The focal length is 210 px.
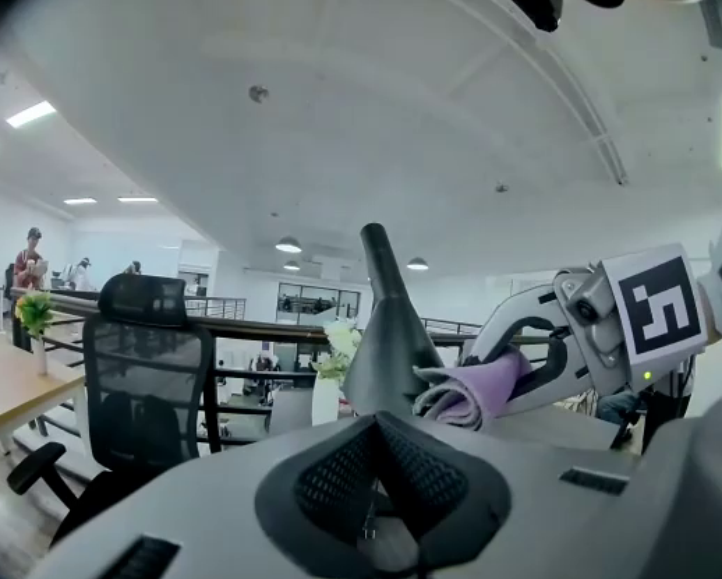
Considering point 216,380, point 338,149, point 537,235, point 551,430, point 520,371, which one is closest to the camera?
point 520,371

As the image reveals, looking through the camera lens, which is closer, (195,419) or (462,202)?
(195,419)

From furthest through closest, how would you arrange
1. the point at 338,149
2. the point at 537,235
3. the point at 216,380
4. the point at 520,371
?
the point at 537,235 → the point at 338,149 → the point at 216,380 → the point at 520,371

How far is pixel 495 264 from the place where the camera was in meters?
3.814

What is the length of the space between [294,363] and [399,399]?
7.906 metres

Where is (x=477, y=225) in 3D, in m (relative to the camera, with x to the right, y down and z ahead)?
(2.495, -1.433, 4.081)

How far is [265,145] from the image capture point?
8.225 feet

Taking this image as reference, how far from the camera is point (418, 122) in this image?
2.177 m

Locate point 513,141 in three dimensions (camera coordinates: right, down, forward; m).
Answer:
(1.974, -2.028, 2.080)

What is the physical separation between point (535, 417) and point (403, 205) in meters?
3.915

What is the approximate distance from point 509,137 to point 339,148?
229.5cm

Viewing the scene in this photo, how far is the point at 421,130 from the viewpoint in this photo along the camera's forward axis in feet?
7.492

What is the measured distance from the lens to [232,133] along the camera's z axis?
2189mm

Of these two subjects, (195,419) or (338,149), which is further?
(338,149)

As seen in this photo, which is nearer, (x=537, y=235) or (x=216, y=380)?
(x=216, y=380)

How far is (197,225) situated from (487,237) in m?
5.796

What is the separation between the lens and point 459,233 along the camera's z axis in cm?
454.1

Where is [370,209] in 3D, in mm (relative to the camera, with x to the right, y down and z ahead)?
(168, -1605, 4104)

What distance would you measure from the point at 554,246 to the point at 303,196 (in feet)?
14.899

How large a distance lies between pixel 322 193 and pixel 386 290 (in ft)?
12.687

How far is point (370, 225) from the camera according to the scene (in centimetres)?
34.7

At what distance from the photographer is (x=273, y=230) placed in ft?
15.888

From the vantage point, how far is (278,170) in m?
3.012
